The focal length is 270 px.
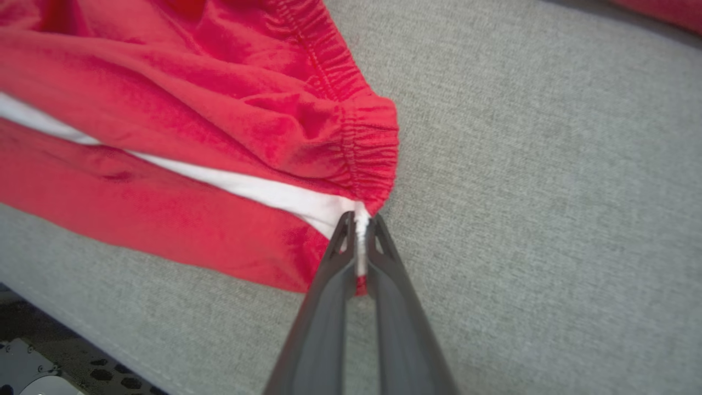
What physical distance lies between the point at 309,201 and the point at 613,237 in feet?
0.38

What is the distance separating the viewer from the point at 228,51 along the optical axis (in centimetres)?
12.3

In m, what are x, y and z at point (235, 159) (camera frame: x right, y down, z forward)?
(-0.048, -0.015, 0.112)

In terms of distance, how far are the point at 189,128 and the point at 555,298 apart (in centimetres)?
15.9

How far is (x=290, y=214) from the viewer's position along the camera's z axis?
109 millimetres

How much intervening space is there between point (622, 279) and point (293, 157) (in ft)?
0.42

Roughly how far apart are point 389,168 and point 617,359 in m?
0.10

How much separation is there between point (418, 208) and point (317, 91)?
0.07 m

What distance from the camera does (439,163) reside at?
110 mm

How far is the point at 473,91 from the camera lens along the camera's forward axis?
0.12 meters

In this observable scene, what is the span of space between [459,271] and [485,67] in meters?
0.09

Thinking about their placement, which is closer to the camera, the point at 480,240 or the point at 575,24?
the point at 480,240

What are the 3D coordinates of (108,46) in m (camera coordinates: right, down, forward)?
(-0.107, -0.067, 0.115)

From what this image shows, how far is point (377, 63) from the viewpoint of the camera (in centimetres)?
12.3

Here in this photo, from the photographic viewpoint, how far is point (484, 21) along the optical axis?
12.7 cm

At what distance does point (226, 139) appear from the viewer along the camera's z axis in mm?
114

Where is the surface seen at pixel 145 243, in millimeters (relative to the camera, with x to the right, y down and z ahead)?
(-89, 20, 115)

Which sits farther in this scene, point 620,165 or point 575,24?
point 575,24

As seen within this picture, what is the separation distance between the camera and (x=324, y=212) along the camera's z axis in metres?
0.10

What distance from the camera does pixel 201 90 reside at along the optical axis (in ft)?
0.36
